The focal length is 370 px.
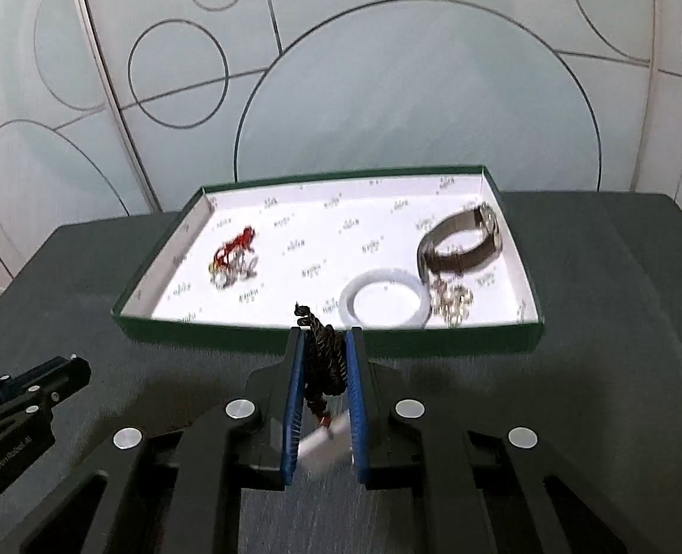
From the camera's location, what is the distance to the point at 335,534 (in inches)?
6.48

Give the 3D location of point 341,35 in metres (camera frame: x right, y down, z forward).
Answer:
(0.003, -0.255, 0.327)

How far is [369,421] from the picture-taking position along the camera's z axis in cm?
7.9

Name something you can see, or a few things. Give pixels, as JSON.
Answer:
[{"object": "small chain", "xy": [451, 302]}, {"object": "dark braided cord", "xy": [322, 358]}]

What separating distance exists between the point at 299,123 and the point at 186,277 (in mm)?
221

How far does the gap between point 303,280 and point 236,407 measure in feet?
0.781

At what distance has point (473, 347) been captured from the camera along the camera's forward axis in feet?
0.752

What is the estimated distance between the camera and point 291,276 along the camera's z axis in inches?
12.68

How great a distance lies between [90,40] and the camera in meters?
0.326

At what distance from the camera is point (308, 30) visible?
326 millimetres

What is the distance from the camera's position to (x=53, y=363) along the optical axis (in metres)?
0.167

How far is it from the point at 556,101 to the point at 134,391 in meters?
0.518

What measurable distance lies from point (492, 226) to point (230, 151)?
0.335m

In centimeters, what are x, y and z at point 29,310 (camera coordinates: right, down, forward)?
(-39.6, 5.2, 34.0)

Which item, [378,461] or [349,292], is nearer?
[378,461]

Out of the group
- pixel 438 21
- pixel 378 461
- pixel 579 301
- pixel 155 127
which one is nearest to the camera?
pixel 378 461

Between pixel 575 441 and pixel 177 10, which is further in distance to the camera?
pixel 177 10

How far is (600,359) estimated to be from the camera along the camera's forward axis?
0.211 metres
